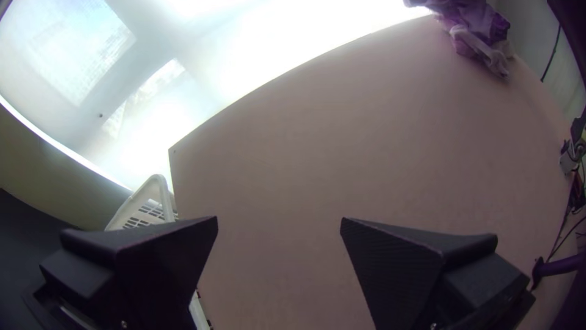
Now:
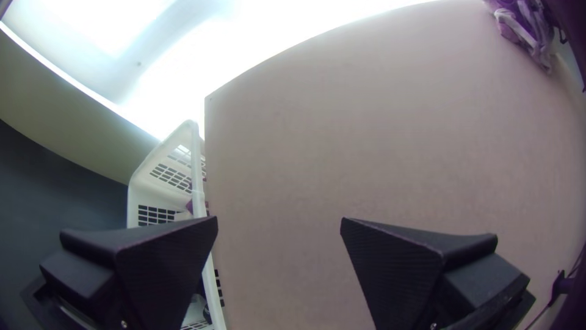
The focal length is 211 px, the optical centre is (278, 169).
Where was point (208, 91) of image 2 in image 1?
[170, 138]
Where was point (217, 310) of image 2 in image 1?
out of view
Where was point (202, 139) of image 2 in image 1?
[171, 191]
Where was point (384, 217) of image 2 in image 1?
hidden
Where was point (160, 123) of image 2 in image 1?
[126, 172]
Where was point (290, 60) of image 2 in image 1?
[249, 107]
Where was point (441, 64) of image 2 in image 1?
[397, 95]
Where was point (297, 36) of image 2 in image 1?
[254, 76]
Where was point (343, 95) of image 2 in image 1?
[305, 142]
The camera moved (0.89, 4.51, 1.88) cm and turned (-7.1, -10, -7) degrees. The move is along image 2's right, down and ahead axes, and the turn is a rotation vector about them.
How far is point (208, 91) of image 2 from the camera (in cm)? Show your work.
In image 1: (170, 138)
Lens distortion: too large to triangulate
Depth ≈ 69.4 cm
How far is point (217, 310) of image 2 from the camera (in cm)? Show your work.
In image 1: out of view, so can't triangulate
Depth ≈ 29.3 cm
